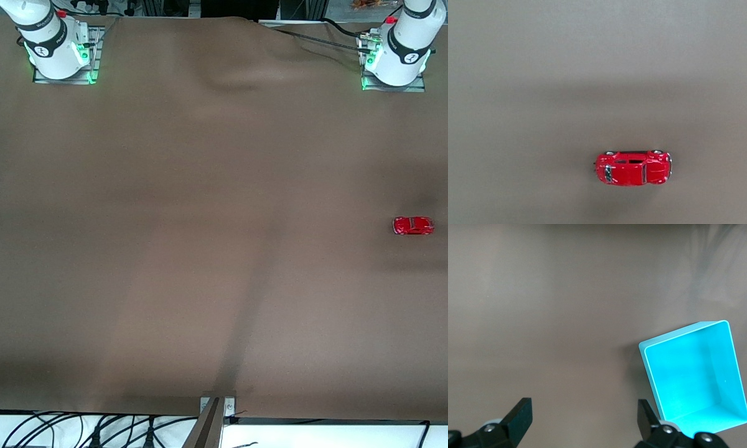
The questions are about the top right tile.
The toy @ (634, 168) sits 41 centimetres from the camera.
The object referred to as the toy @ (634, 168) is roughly 10 centimetres long.
